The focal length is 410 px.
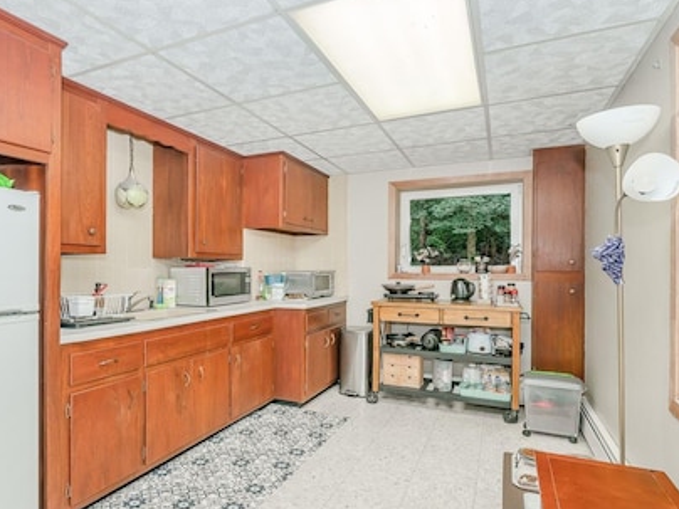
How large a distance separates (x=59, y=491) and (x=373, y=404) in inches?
102

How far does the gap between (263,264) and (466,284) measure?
78.9 inches

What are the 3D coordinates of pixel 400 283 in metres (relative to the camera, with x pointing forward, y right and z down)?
(4.39, 0.61, 0.31)

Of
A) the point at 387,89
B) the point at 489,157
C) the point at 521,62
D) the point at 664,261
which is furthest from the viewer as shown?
the point at 489,157

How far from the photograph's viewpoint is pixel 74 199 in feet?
7.21

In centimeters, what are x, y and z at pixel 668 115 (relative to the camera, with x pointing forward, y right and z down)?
(181, 130, -55)

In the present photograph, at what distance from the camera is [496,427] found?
3286mm

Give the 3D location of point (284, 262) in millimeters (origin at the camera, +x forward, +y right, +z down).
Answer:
(4696, -656, 107)

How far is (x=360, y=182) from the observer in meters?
4.69

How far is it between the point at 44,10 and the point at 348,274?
3.57m

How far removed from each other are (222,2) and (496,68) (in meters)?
1.41

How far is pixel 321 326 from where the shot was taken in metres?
3.94

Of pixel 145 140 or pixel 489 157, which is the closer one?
pixel 145 140

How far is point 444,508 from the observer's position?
6.94 ft

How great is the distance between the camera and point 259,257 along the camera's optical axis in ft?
13.8

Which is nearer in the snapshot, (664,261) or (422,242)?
(664,261)

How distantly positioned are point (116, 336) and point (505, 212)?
3.69 meters

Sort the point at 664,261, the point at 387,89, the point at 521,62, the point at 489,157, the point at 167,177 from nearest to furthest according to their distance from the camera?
the point at 664,261 < the point at 521,62 < the point at 387,89 < the point at 167,177 < the point at 489,157

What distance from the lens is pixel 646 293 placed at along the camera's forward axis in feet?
6.65

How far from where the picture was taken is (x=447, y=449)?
2.82 metres

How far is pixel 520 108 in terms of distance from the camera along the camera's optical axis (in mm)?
2829

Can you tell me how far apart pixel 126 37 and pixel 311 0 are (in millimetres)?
871

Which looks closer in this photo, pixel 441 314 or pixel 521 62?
pixel 521 62
